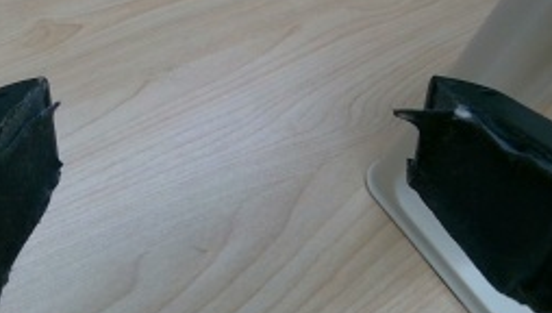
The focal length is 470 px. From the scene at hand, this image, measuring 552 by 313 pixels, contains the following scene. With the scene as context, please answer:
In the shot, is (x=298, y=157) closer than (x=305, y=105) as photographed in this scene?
Yes

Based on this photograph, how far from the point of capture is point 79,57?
0.28 m

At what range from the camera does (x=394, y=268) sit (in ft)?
0.81

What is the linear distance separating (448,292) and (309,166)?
89mm

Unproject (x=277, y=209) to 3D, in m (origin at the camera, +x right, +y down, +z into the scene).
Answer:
(0.000, 0.027, 0.249)

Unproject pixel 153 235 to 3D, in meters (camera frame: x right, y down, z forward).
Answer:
(-0.060, 0.039, 0.228)

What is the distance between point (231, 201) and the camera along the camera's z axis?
0.25m

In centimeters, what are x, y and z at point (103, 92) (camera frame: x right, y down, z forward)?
(-10.2, -3.8, 26.6)

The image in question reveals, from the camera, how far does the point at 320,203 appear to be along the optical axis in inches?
10.07

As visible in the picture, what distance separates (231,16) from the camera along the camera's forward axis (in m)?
0.32

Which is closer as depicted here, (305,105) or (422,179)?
(422,179)

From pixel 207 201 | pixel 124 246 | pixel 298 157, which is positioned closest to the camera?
pixel 124 246

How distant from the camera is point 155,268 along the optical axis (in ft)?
0.72

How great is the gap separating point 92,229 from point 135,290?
3.7 centimetres

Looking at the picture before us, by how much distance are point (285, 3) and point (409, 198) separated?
0.541 ft

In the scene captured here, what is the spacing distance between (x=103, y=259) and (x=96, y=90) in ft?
0.34

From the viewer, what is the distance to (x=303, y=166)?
26.6cm

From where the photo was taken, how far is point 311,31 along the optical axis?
32.4 cm

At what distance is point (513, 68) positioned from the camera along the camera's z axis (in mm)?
180

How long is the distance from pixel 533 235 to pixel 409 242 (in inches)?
7.00

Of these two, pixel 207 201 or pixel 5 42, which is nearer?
pixel 207 201

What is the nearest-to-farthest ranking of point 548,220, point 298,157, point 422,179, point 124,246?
point 548,220
point 422,179
point 124,246
point 298,157

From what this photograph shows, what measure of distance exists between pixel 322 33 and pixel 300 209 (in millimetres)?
134
